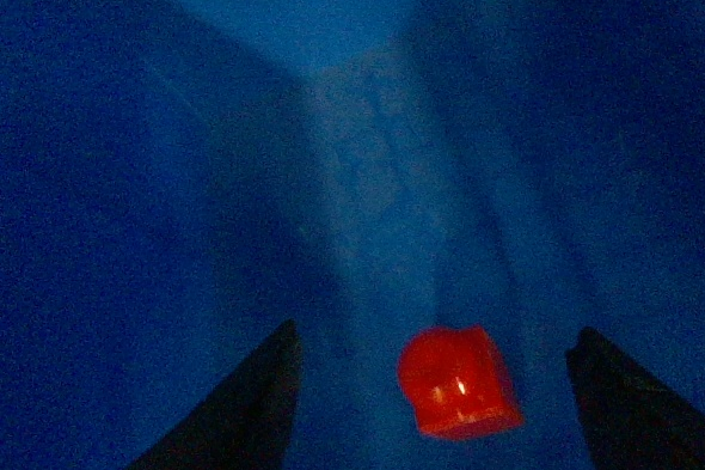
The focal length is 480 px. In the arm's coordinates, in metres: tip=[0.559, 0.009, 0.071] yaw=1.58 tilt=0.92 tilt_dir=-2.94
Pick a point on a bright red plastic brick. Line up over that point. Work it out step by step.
Bright red plastic brick: at (457, 382)
Spot straight below the gripper: (468, 365)
Error right in the image ≈ -0.004 m
Error up in the image ≈ -0.005 m
Image right, in the arm's axes = (cos(yaw), sin(yaw)) = (cos(1.58), sin(1.58)) = (-0.009, 1.000)
Image up, in the arm's axes = (-sin(yaw), cos(yaw)) = (-1.000, -0.009)
Move = error right × image right + error up × image up = -0.004 × (-0.009, 1.000) + (-0.005) × (-1.000, -0.009) = (0.005, -0.004) m
New position = tip + move = (0.559, 0.009) + (0.005, -0.004) = (0.564, 0.005) m
Length of the move = √(0.005² + (-0.004)²) = 0.006 m
Lined up before moving (within 0.02 m)? 0.006 < 0.02, so yes
